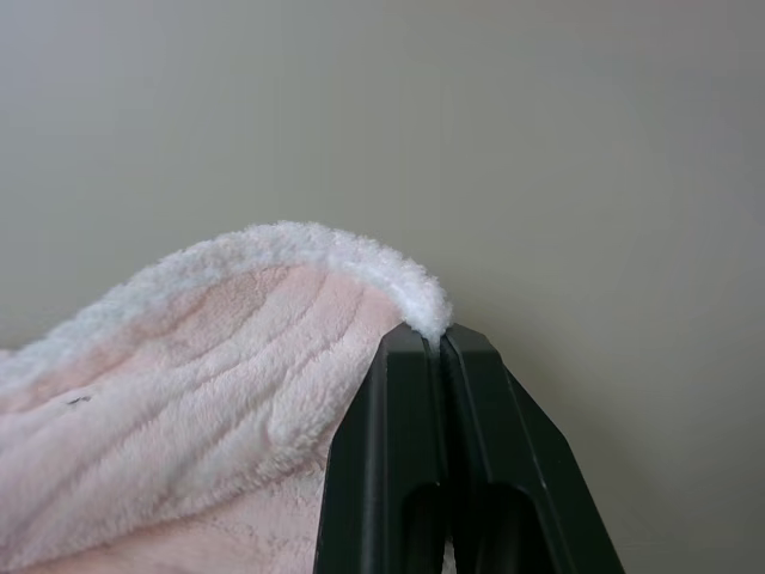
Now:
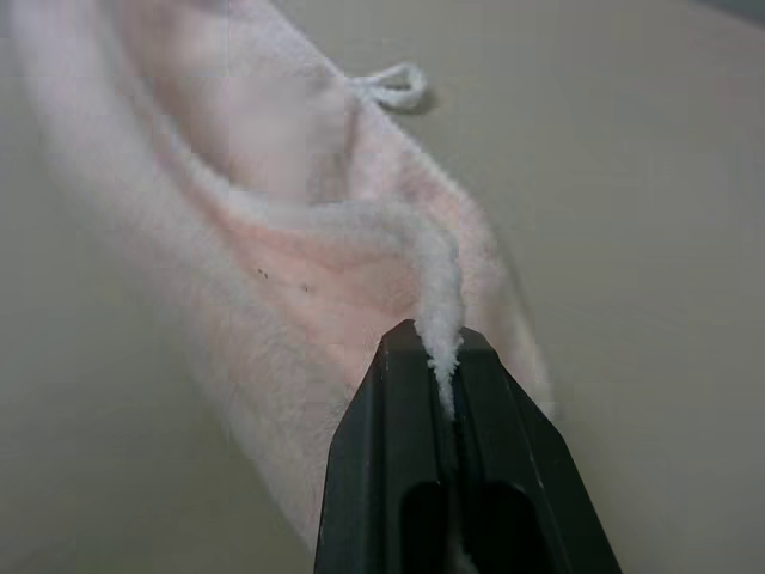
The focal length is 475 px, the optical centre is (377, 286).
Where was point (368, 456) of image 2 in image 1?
on the gripper
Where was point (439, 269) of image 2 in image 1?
moved
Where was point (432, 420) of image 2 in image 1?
on the gripper
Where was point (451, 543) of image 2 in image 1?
on the gripper
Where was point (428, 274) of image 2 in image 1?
moved
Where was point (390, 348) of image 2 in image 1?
on the gripper
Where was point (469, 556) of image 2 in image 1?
on the gripper
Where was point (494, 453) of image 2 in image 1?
on the gripper
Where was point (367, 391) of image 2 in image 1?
on the gripper
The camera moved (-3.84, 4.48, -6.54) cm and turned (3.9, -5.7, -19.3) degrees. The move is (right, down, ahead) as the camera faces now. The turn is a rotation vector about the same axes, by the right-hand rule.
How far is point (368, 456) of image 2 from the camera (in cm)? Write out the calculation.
In image 1: it moves with the camera, so can't triangulate
Estimated depth ≈ 6.2 cm
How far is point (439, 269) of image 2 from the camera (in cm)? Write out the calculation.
In image 1: it moved, so can't triangulate
Estimated depth ≈ 8.6 cm
